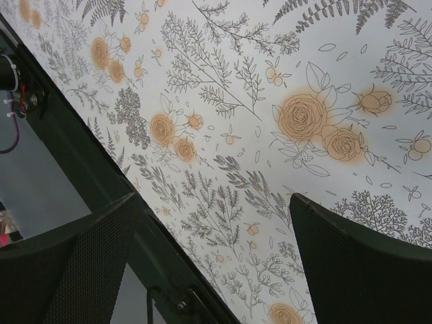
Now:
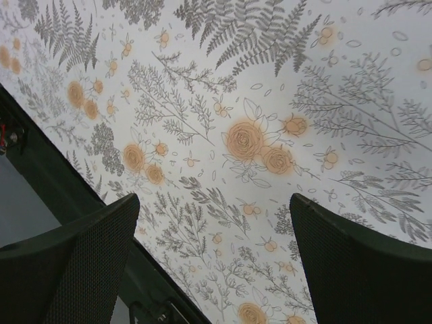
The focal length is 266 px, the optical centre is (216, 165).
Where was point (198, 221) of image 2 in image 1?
[232, 207]
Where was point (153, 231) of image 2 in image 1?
[178, 213]
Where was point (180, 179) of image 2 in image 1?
[215, 158]
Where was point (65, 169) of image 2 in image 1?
[86, 137]
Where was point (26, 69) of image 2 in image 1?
[47, 23]
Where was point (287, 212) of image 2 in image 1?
[348, 209]
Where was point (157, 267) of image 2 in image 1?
[180, 252]
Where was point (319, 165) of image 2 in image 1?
[402, 154]
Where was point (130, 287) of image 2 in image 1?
[149, 268]
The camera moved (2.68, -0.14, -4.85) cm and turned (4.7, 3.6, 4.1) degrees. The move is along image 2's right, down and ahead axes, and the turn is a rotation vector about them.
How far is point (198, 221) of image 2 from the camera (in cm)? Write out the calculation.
Same point in image 1: (232, 207)
Lens distortion: small
Without the rotation = (232, 207) rotated by (-4.7, -3.6, -4.1) degrees = (219, 229)
Shift in x = 219 - 198 = 21 px
Pixels from centre = 219 - 216 = 3 px
Depth = (focal length × move right - pixels from centre × move ahead) / shift = (266 × 2.68 - 3 × (-4.85)) / 21 = (712.88 - (-14.55)) / 21 = 727.43 / 21 = 34.6 cm
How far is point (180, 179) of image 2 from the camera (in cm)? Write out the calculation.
Same point in image 1: (215, 158)
Lens distortion: small
Without the rotation = (215, 158) rotated by (-4.7, -3.6, -4.1) degrees = (199, 181)
Shift in x = 199 - 180 = 19 px
Pixels from centre = 199 - 216 = -17 px
Depth = (focal length × move right - pixels from centre × move ahead) / shift = (266 × 2.68 - (-17) × (-4.85)) / 19 = (712.88 - 82.45) / 19 = 630.43 / 19 = 33.2 cm
